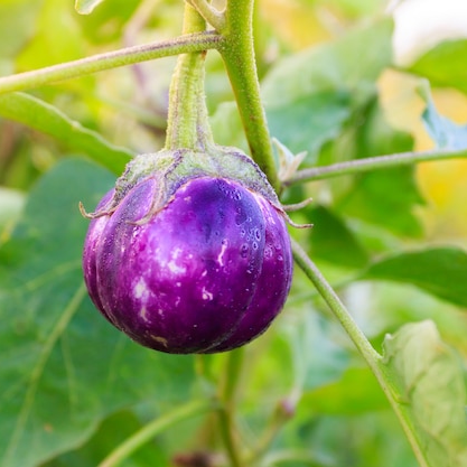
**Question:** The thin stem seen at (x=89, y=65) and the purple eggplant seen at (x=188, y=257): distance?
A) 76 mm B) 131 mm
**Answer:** A

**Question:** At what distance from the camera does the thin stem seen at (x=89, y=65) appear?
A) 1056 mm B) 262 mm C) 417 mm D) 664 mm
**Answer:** C

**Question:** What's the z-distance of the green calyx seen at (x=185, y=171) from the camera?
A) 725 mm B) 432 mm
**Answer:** B

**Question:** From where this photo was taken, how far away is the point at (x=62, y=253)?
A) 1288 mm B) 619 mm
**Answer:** B

